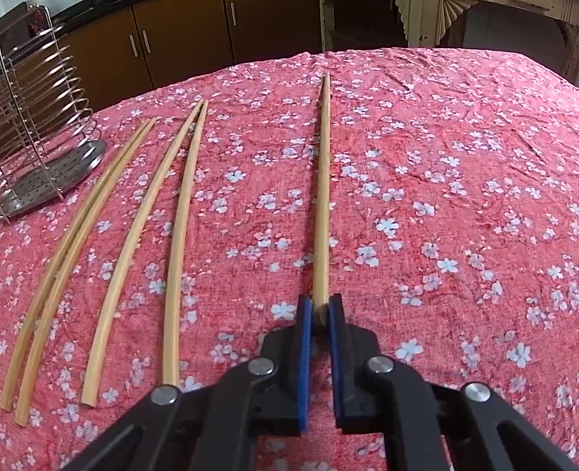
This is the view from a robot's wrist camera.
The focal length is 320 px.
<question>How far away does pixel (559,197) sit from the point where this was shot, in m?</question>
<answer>Approx. 0.15 meters</answer>
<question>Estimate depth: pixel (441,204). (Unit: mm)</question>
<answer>Approx. 160 millimeters</answer>
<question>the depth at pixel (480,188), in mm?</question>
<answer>Approx. 166 millimeters</answer>
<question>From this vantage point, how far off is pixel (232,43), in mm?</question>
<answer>Approx. 1137 millimeters</answer>
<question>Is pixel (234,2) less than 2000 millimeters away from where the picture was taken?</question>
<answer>Yes</answer>
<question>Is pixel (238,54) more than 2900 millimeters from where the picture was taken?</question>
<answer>No</answer>
